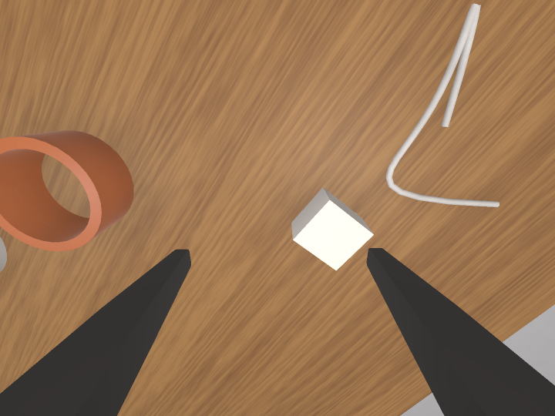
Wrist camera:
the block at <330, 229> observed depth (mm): 220
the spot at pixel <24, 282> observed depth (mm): 287
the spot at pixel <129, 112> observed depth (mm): 220
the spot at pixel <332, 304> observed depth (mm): 294
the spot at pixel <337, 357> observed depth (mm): 325
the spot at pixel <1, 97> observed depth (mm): 217
